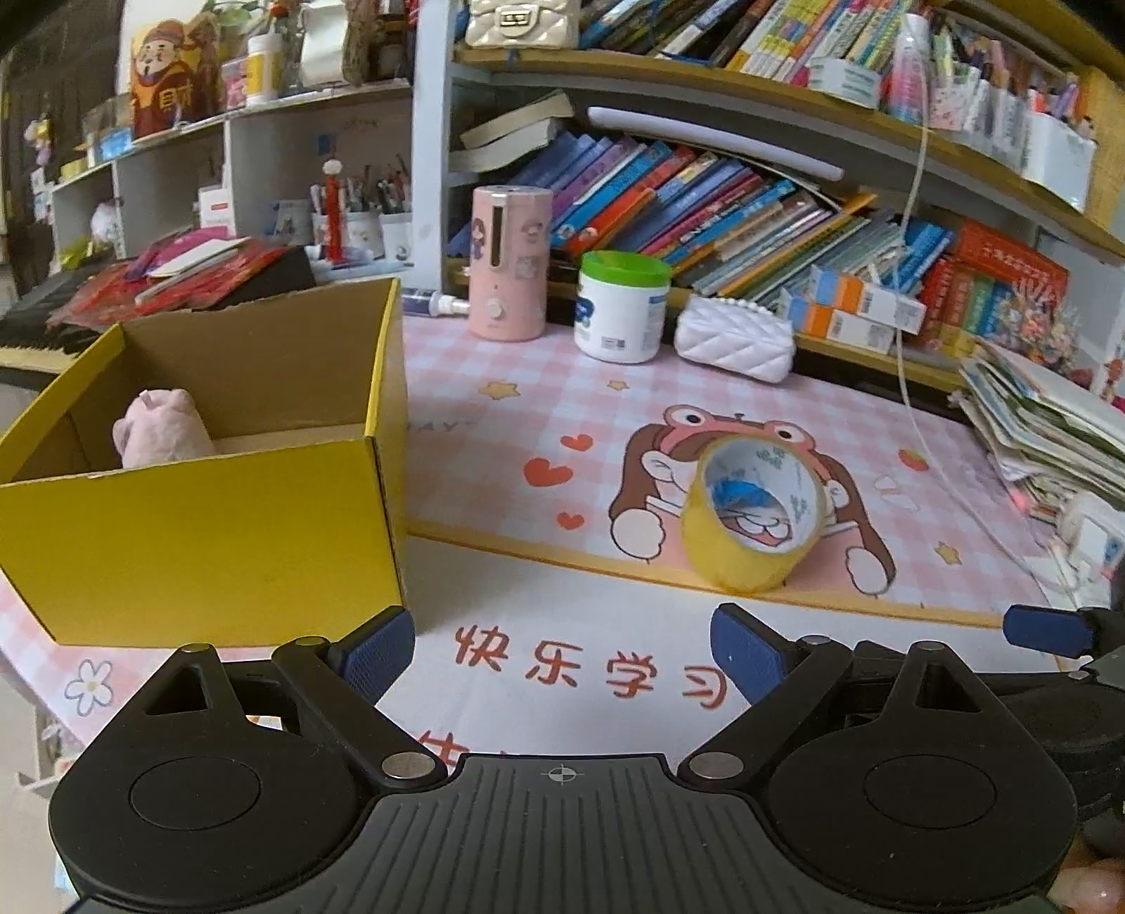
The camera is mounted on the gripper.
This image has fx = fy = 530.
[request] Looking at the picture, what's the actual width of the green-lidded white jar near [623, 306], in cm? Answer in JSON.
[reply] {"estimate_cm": 9.1}
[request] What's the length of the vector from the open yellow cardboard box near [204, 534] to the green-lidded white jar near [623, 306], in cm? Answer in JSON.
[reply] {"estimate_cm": 41.1}
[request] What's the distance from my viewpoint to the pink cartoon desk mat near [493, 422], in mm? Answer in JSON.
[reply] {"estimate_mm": 413}
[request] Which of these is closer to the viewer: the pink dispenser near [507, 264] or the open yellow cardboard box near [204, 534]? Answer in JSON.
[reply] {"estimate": "open yellow cardboard box"}
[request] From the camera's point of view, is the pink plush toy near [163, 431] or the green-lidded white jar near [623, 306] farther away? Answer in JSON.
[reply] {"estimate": "green-lidded white jar"}
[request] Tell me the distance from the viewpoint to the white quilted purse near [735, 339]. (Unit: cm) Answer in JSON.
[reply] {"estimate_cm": 49.2}
